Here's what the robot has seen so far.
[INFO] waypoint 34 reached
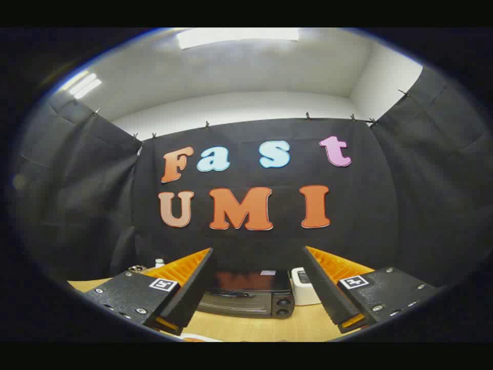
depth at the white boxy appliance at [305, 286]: 42.5 centimeters
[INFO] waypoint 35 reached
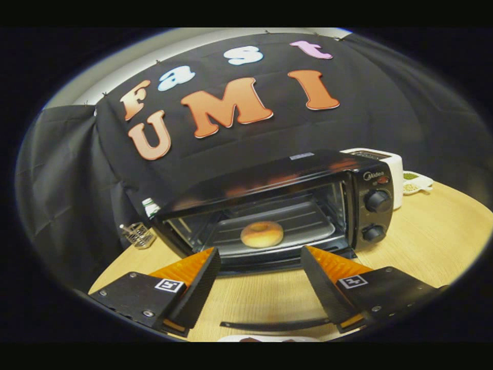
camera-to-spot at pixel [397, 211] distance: 26.9 centimeters
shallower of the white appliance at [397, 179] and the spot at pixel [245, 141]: The white appliance at [397, 179]
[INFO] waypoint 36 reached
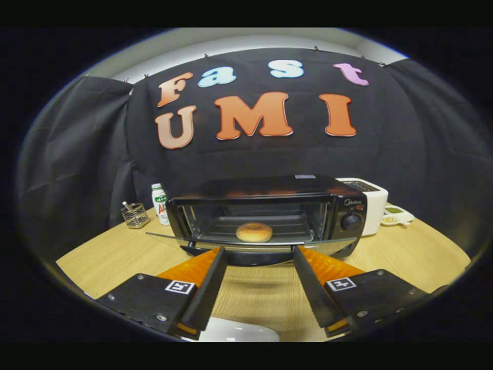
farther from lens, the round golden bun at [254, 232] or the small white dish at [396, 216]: The small white dish
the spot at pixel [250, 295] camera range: 23.8 centimeters
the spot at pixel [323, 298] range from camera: 6.2 centimeters
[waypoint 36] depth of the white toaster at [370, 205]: 33.3 centimeters
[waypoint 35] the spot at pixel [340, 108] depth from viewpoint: 59.8 centimeters
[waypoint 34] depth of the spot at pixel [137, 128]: 205.2 centimeters
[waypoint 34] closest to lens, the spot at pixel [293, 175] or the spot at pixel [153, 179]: The spot at pixel [293, 175]
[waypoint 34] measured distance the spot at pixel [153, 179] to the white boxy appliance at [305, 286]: 128.5 centimeters
